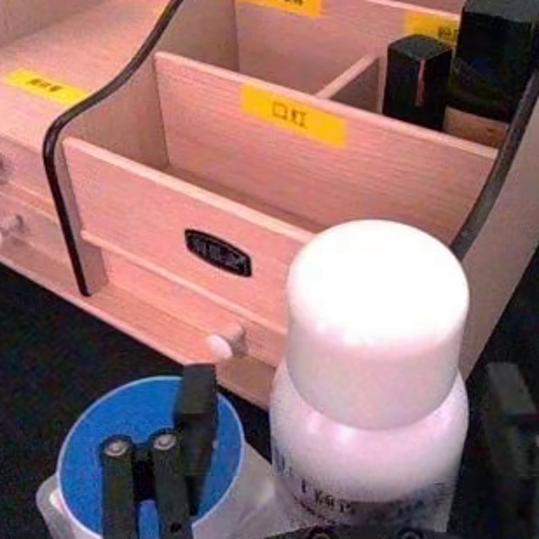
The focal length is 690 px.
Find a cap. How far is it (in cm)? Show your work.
Pixel: (379, 292)
Endpoints: (374, 428), (380, 220)
Apparent size = sqrt((380 - 374)^2 + (428 - 220)^2) = 208 px
Physical size: about 4.0 cm
Distance from the camera = focal length * physical size / apparent size = 690 * 4.0 / 208 = 13.3 cm
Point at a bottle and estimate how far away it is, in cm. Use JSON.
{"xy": [367, 409], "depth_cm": 12.8}
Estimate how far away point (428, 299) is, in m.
0.124
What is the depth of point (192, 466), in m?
0.136
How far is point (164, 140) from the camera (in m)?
0.328
